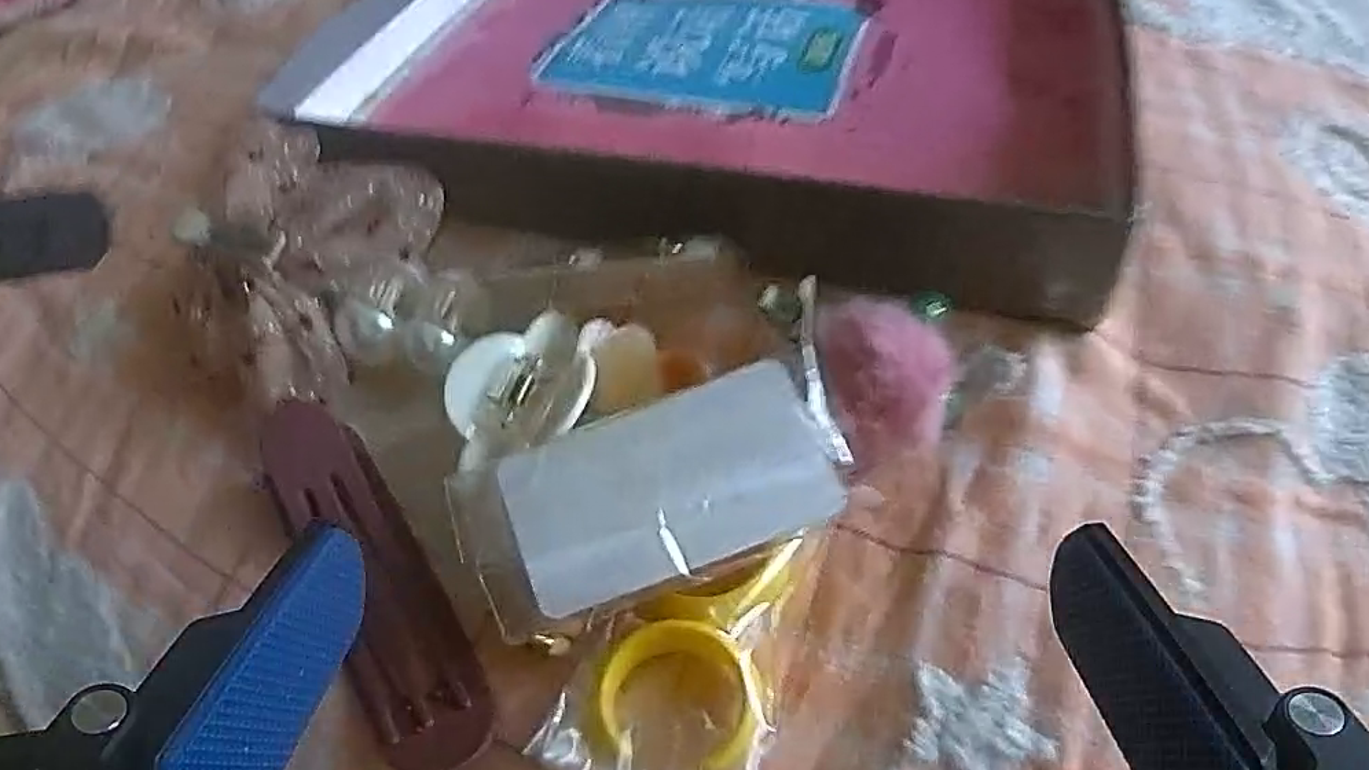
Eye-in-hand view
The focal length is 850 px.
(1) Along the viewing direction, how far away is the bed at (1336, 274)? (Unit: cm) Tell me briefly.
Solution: The distance from the camera to the bed at (1336, 274) is 22.6 cm.
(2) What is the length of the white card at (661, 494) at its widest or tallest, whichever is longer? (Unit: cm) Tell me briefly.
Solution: The object referred to as the white card at (661, 494) is roughly 7.0 cm long.
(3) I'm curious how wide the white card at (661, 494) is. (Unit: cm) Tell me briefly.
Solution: The span of the white card at (661, 494) from edge to edge is 3.9 cm.
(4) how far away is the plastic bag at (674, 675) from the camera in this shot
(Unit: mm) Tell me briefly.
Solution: In camera coordinates, the plastic bag at (674, 675) has a depth of 174 mm.
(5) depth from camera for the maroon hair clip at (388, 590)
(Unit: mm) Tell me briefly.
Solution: Along the camera's viewing axis, the maroon hair clip at (388, 590) is 194 mm out.
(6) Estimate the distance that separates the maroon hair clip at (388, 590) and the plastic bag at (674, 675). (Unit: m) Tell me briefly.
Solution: Straight-line distance, the maroon hair clip at (388, 590) to the plastic bag at (674, 675): 0.077 m.
